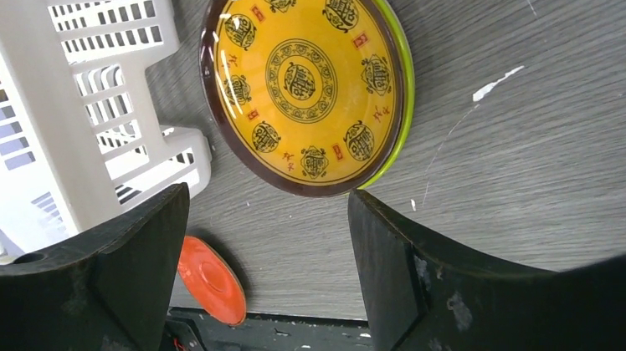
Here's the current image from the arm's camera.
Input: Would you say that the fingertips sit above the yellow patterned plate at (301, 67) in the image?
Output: no
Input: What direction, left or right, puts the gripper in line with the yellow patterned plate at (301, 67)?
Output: right
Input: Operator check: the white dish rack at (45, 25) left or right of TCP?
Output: left
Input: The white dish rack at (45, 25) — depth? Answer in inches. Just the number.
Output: 7.8
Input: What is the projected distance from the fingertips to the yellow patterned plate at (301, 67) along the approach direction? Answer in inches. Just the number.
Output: 4.0
